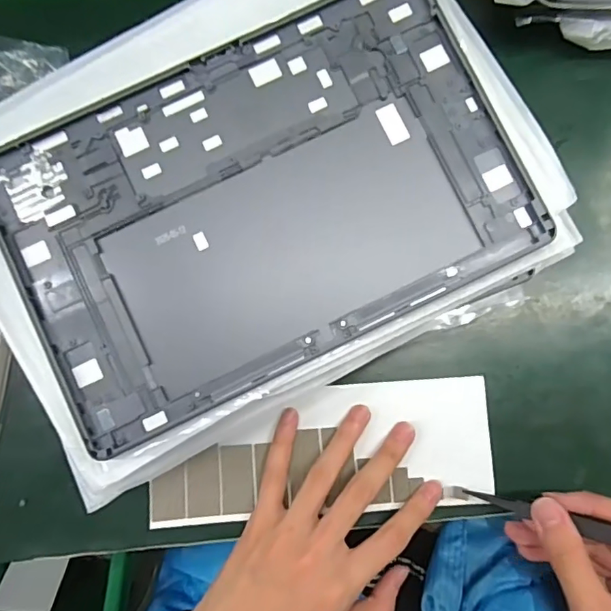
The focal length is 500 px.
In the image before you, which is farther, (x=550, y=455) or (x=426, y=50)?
(x=550, y=455)

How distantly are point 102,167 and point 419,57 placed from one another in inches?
6.90

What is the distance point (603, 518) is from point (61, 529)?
0.33 m

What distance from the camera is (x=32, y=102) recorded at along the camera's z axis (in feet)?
0.89

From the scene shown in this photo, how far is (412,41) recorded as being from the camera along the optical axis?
0.26 meters

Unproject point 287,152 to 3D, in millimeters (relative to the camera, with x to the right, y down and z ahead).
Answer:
(-8, -80, 260)

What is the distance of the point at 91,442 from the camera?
0.842ft

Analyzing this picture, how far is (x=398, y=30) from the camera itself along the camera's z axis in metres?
0.26

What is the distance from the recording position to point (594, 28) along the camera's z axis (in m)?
0.31

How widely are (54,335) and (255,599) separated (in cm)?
18.0

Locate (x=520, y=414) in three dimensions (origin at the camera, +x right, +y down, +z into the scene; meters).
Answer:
(0.141, 0.070, 0.319)

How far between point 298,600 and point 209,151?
0.25 meters

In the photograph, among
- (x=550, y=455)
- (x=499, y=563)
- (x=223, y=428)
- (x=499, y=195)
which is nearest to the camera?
(x=499, y=195)

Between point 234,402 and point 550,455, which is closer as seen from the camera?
point 234,402

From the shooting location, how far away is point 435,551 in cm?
43.9

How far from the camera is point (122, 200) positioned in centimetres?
26.6

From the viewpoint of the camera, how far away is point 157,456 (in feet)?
0.86

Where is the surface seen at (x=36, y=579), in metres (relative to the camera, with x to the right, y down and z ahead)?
(-0.368, 0.377, 0.751)

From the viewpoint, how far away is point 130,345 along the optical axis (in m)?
0.26

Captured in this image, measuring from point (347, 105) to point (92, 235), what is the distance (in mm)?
148

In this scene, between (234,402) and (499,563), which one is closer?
(234,402)

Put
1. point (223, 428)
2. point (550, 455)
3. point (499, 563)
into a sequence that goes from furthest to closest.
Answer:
point (499, 563) → point (550, 455) → point (223, 428)

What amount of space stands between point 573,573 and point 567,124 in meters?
0.28
